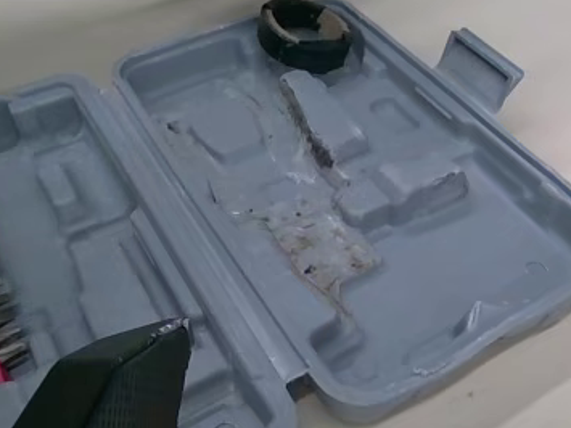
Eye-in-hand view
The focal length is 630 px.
Work out which of point <373, 407> and the black tape roll at <306, 52> is closer to the camera.
=> I'd say point <373, 407>.
Need depth of point <351, 364> from the camera.
=> Approximately 20.9 centimetres.
Looking at this photo, what's the depth of point <526, 292>?
=> Roughly 22.3 centimetres from the viewpoint.
